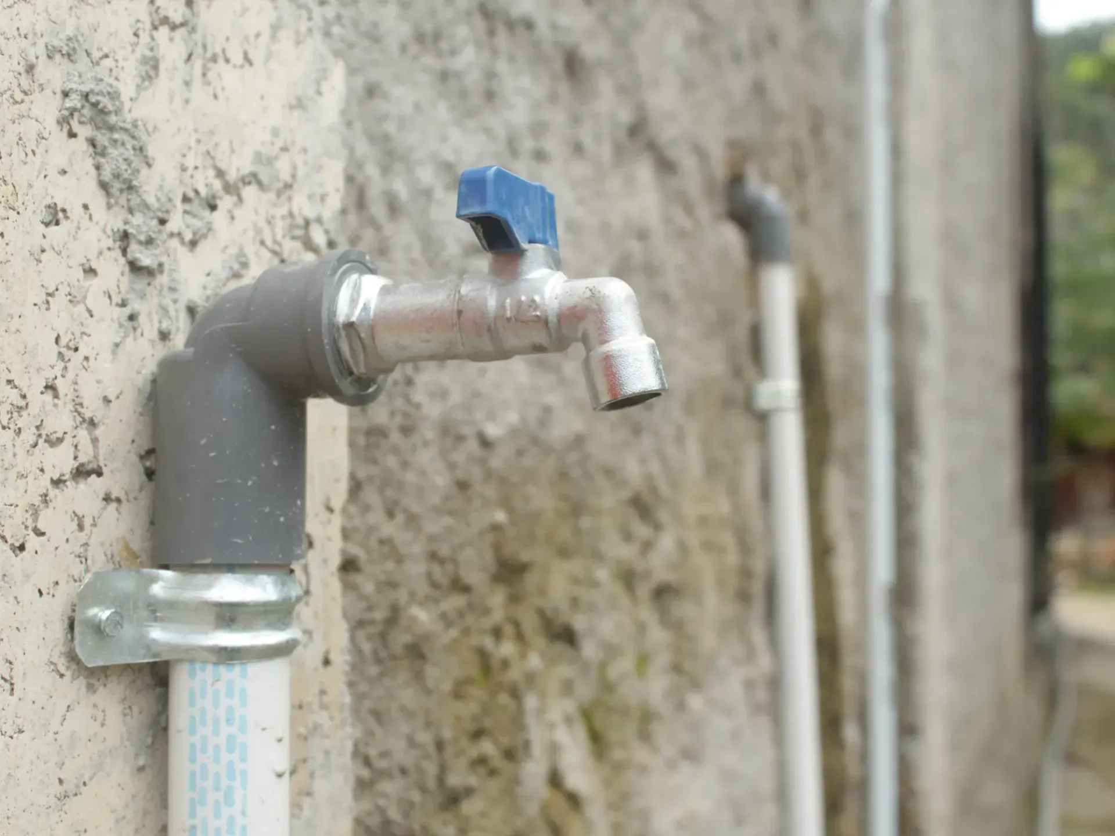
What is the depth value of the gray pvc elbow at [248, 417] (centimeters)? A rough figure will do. around 35 cm
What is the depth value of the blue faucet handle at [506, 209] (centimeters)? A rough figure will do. around 34 cm
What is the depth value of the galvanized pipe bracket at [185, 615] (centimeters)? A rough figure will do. around 34 cm
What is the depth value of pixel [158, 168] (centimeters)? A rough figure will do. around 36 cm
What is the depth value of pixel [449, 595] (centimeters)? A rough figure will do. around 46 cm
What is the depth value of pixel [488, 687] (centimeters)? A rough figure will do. around 47 cm
